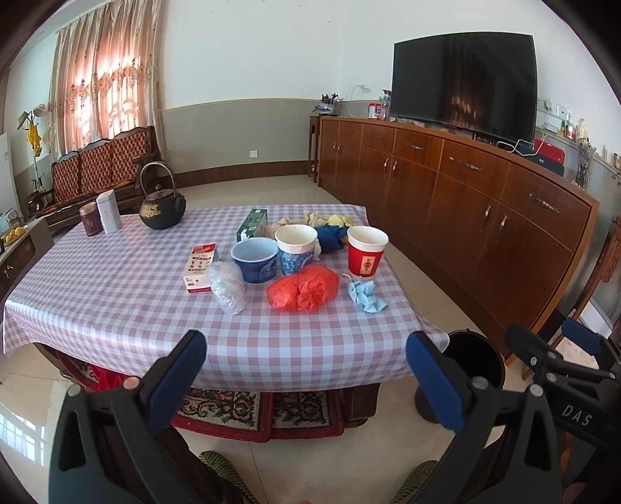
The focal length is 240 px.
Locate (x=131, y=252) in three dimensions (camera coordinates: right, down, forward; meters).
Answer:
(-0.441, -0.031, 0.495)

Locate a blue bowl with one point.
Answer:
(254, 259)

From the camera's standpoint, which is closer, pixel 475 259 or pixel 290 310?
pixel 290 310

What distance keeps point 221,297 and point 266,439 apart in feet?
1.35

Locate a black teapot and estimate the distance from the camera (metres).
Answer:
(162, 207), 0.551 metres

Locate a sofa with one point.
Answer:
(96,167)

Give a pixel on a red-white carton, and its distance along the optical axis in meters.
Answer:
(200, 266), 0.401 meters

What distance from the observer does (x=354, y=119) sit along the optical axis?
1.55 m

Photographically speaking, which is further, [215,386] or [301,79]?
[301,79]

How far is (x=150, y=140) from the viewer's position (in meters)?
1.93

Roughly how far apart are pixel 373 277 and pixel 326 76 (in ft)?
9.68

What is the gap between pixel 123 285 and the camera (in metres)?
0.39

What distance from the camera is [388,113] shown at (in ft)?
5.09

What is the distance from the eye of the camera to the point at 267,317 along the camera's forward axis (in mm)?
349

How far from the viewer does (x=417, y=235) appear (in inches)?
47.90

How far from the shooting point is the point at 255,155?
2.60 meters

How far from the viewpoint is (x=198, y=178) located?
251.1 centimetres

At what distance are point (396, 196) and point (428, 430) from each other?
1.25m

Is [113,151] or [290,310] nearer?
[290,310]

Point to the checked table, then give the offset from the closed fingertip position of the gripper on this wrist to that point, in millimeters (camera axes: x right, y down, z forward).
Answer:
[117, 302], offset (-357, 38, 218)

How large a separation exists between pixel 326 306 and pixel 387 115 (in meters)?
1.88

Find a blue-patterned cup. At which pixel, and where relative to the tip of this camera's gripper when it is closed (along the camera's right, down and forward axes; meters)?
(295, 248), offset (-0.011, -0.059, 0.234)

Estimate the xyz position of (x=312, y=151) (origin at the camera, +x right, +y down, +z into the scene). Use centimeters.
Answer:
(11.0, -131.2, 254.8)
